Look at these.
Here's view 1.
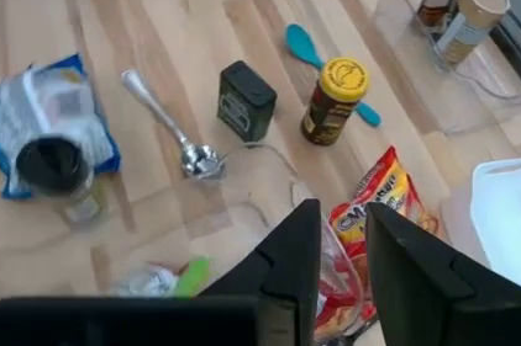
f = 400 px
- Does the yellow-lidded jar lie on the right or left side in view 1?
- right
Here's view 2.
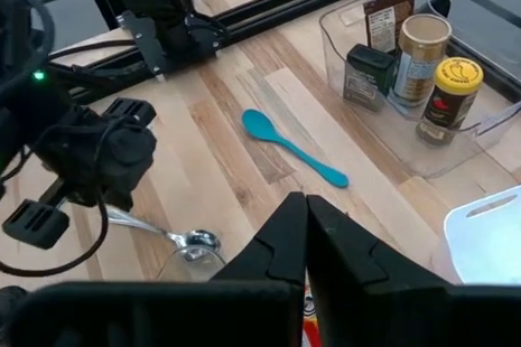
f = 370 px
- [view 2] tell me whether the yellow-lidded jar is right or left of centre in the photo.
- right
